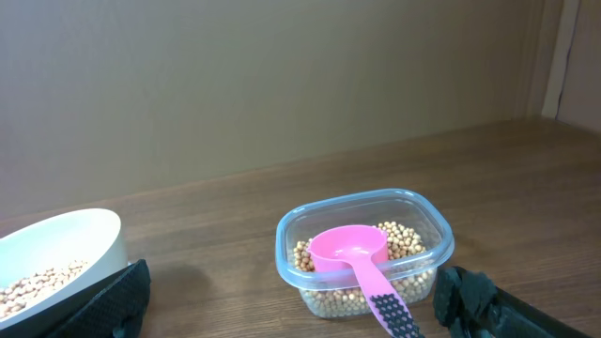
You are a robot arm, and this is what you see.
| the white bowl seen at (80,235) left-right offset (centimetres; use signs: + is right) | -27 |
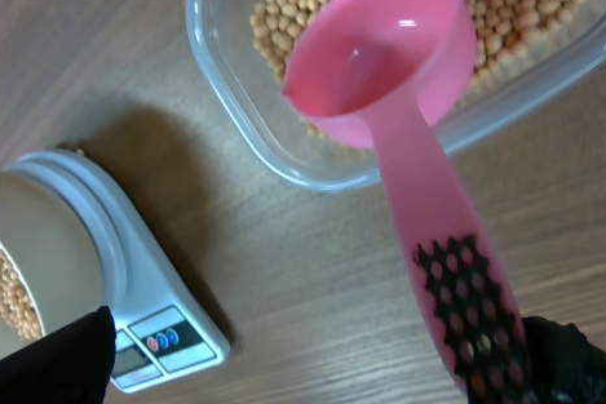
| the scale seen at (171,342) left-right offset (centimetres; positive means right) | -12 |
